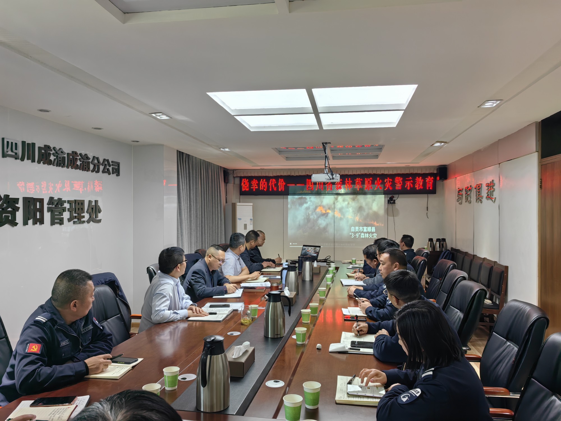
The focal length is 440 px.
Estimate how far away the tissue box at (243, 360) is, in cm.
220.2
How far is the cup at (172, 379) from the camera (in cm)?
194.8
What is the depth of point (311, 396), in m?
1.73
